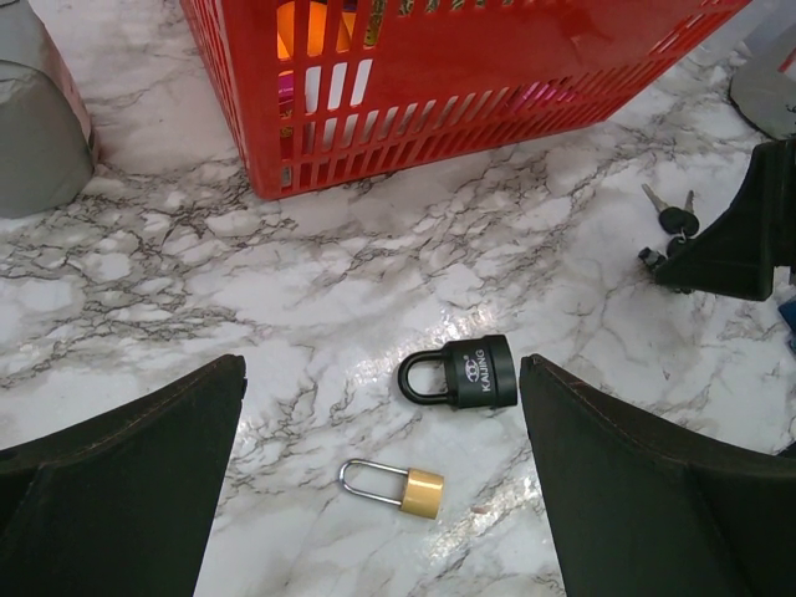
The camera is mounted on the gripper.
In the photo, the red basket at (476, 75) is found to the right of the gripper.
To center on the small brass padlock, the arm must translate right.
To reach the marble, the hand has to go left.
The gripper's remaining advance to be level with the marble is 17 centimeters.
